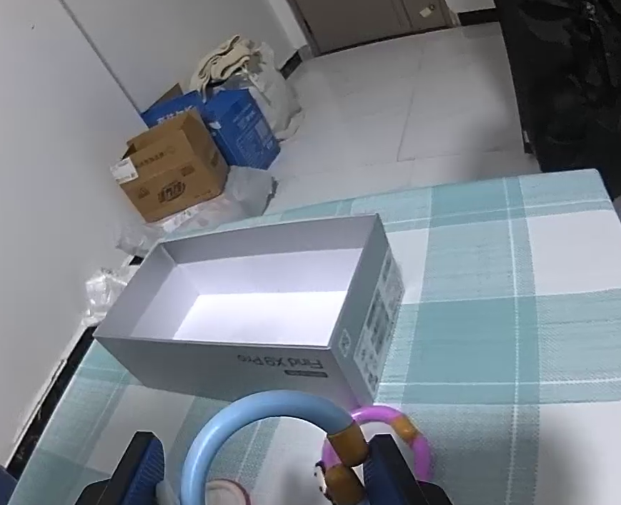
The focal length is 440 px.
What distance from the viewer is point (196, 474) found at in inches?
3.74

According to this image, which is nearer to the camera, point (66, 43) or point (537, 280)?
point (537, 280)

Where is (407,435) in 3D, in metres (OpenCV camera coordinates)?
(0.047, 0.083, 0.189)

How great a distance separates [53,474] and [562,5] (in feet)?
1.94

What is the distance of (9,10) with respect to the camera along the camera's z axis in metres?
0.90

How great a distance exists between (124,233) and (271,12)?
1733mm

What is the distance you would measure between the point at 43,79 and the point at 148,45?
48.9 centimetres

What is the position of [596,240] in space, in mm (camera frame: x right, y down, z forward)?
(186, -16, 244)

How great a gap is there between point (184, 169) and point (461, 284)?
3.350 ft

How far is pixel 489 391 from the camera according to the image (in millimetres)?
203

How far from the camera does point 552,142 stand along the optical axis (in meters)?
0.44

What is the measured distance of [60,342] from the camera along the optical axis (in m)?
1.02

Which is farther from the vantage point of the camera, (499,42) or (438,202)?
(499,42)

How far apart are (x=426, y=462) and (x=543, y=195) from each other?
21.8cm

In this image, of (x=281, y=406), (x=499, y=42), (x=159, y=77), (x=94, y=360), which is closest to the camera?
(x=281, y=406)

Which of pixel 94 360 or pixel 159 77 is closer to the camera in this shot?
pixel 94 360

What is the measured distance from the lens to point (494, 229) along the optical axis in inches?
11.43

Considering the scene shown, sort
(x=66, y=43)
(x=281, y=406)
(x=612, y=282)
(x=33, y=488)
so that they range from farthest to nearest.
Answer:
(x=66, y=43) > (x=33, y=488) > (x=612, y=282) > (x=281, y=406)

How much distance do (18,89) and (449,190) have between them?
1.15 metres

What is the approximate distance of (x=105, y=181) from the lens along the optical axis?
3.965 ft

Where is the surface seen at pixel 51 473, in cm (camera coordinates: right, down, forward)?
(-20.0, 16.5, 26.5)

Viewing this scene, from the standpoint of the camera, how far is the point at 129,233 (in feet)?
4.00

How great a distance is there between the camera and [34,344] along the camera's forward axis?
953 millimetres
